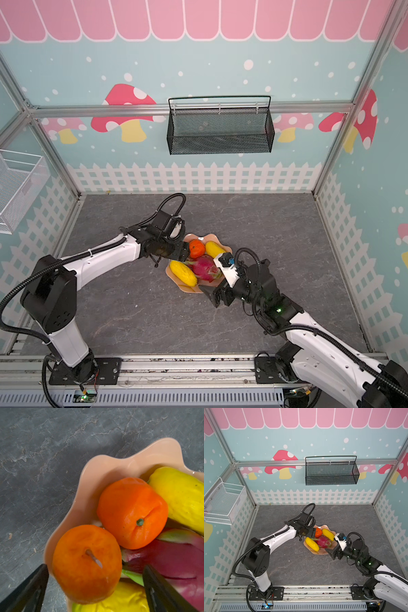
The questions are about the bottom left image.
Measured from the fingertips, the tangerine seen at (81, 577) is 0.6 in away.
